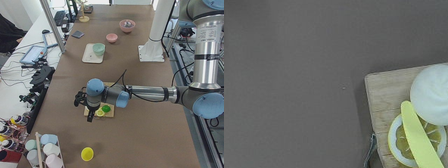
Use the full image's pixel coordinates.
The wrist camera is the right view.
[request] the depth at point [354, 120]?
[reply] Around 38.1 centimetres.
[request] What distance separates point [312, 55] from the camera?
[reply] Somewhere near 38.9 centimetres.
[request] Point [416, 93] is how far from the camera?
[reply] 34.8 centimetres, roughly.
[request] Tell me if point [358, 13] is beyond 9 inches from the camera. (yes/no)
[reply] Yes.
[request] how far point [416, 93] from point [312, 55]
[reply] The distance is about 11.7 centimetres.
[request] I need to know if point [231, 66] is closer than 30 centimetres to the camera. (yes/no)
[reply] No.
